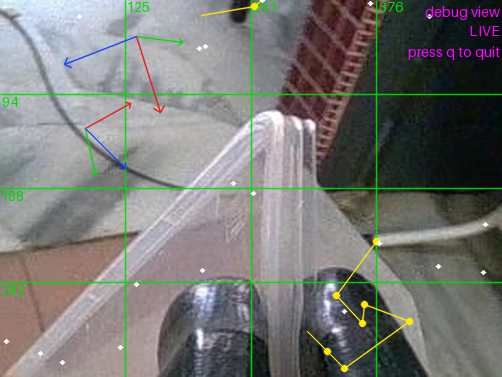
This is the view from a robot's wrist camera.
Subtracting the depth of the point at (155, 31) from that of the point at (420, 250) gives -13 in.
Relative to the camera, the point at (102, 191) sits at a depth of 44 in.
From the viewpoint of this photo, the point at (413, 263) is 46 in away.
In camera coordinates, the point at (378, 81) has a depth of 43 in.
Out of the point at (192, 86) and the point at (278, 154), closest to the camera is the point at (278, 154).
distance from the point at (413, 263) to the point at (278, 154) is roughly 44 in
